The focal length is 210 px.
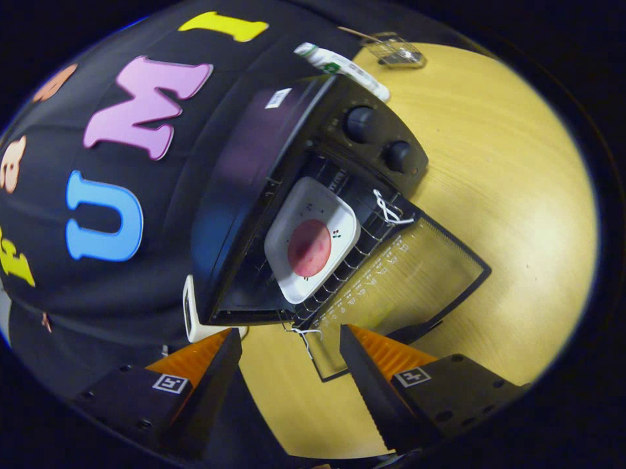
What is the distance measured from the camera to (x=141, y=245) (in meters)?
0.552

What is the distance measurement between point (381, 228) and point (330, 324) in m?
0.198

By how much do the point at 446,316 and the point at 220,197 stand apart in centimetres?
31.9

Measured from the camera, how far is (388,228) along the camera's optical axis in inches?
8.83

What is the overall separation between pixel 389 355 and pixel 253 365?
0.533 metres

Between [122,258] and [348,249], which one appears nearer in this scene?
[348,249]

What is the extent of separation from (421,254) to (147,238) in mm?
750

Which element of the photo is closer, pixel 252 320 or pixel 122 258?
pixel 252 320

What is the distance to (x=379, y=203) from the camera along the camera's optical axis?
222mm

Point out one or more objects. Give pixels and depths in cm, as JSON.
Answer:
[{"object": "oven door", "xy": [408, 280], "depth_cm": 24.4}]

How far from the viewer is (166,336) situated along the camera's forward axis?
66.5 centimetres

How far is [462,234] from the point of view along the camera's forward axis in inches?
8.18

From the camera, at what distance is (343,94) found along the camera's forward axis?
0.131 metres

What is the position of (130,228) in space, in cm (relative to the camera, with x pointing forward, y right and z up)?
(50.1, -58.2, 2.9)

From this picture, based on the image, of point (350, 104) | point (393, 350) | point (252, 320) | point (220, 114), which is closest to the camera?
point (393, 350)

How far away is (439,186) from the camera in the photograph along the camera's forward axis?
0.790 feet

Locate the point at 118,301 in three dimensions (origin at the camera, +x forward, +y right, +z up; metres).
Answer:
(0.545, -0.773, -0.306)

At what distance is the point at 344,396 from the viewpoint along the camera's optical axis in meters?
0.247
